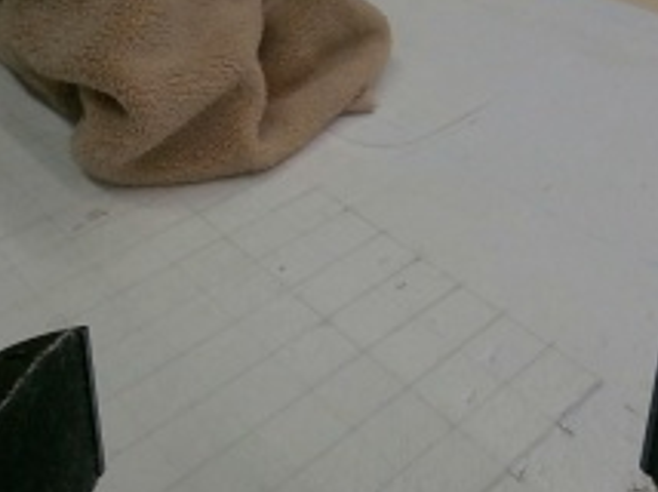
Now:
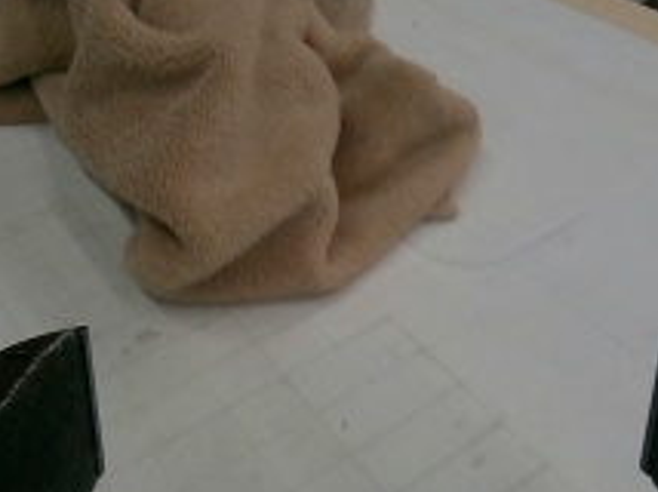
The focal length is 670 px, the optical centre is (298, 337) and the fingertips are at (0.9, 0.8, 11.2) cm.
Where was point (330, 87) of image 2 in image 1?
out of view
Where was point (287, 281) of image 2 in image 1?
[224, 157]
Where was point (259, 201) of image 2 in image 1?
[194, 75]
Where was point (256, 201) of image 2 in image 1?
[192, 75]
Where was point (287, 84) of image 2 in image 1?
out of view
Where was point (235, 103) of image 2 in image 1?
out of view
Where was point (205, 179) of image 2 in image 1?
[144, 53]
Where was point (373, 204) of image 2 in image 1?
[298, 95]
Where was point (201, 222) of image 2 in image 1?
[142, 90]
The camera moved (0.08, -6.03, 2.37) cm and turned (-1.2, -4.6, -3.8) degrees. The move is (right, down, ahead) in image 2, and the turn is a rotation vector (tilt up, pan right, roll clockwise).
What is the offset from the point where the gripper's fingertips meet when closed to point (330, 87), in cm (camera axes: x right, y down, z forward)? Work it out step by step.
Match in image 1: out of view, so can't triangulate
Depth by eye ≈ 25.9 cm
Right of the camera = (x - centre x) * depth / focal length = (330 - 298) * 25.9 / 670 = 1.2 cm
Down from the camera = (y - centre y) * depth / focal length = (87 - 337) * 25.9 / 670 = -9.7 cm
From the fingertips = (right, down, depth) - fingertips = (1.2, -9.7, 25.9) - (0.9, 0.8, 11.2) = (0.3, -10.5, 14.7) cm
Between the fingers? no
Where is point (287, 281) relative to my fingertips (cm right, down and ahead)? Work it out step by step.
Match in image 1: (224, 157)
Lens distortion: small
Without the rotation = (224, 157) rotated by (1.2, 4.6, 3.8) degrees = (290, 140)
Shift in y = 140 - 281 = -141 px
Pixels from centre = 140 - 337 = -197 px
Depth = (focal length * move down - pixels from centre * move ahead) / shift = (670 * (-6.03) - (-197) * 2.37) / (-141) = (-4040.1 - (-466.89)) / (-141) = -3573.21 / (-141) = 25.3 cm
Right of the camera = (x - centre x) * depth / focal length = (287 - 298) * 25.3 / 670 = -0.4 cm
Down from the camera = (y - centre y) * depth / focal length = (281 - 337) * 25.3 / 670 = -2.1 cm
From the fingertips = (right, down, depth) - fingertips = (-0.4, -2.1, 25.3) - (0.9, 0.8, 11.2) = (-1.3, -2.9, 14.1) cm
Between the fingers? no
